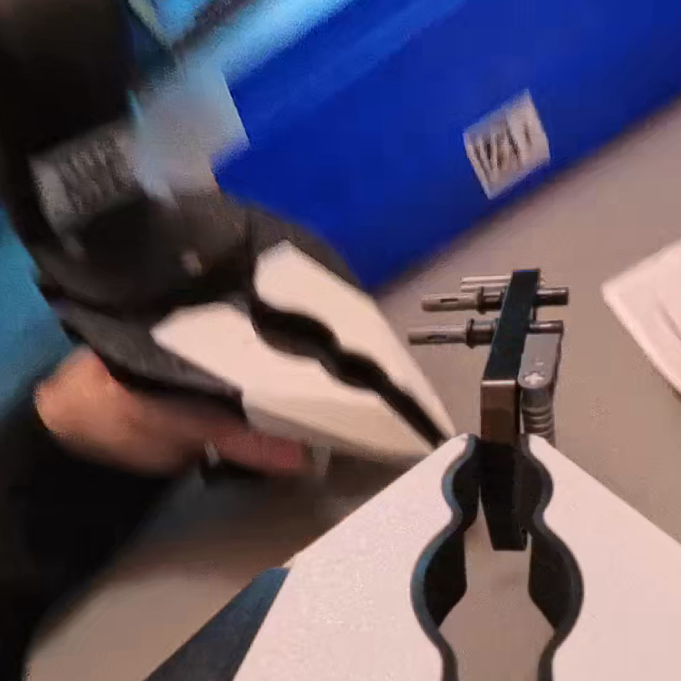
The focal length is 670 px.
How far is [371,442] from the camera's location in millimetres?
218

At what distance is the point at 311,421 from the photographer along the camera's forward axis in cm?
22.3

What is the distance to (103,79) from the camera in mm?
257

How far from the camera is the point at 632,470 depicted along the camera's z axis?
204 mm

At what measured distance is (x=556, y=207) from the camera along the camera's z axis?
366 mm

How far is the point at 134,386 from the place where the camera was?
0.247m

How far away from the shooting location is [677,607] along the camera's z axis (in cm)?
7.4

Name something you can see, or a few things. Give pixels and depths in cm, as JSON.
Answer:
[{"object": "black beam assembly", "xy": [514, 357], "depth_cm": 15.2}]

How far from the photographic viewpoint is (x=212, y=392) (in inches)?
9.10
